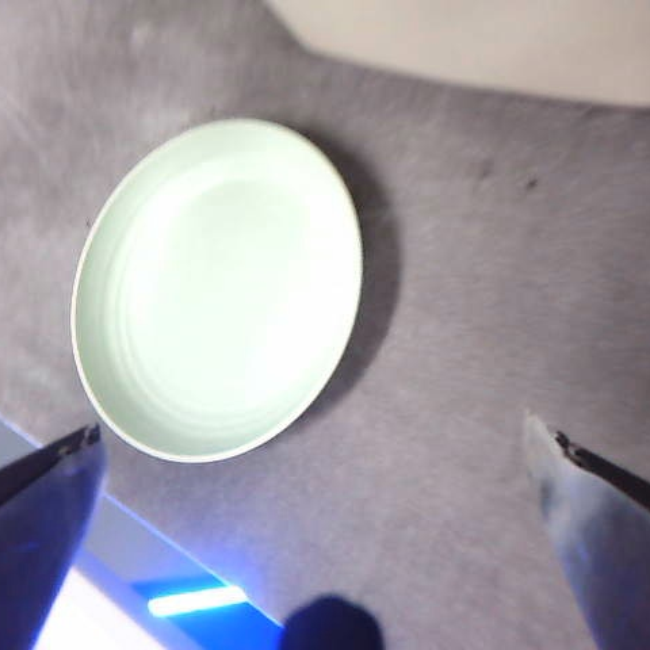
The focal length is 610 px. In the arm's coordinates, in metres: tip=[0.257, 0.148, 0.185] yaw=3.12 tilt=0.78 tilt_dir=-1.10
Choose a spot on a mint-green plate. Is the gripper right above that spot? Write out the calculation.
Mint-green plate: at (218, 278)
Spot straight below the gripper: (473, 479)
Error right in the image: about -0.141 m
Error up in the image: about 0.117 m
Image right, in the arm's axes = (cos(yaw), sin(yaw)) = (cos(3.12), sin(3.12)) = (-1.000, 0.022)
Image up, in the arm's axes = (-sin(yaw), cos(yaw)) = (-0.022, -1.000)
Move = error right * image right + error up * image up = -0.141 * (-1.000, 0.022) + 0.117 * (-0.022, -1.000) = (0.138, -0.120) m
New position = tip + move = (0.257, 0.148) + (0.138, -0.120) = (0.395, 0.028) m
Length of the move = sqrt(0.138^2 + (-0.120)^2) = 0.183 m
Lined up (within 0.02 m)? 0.183 >= 0.02, so no
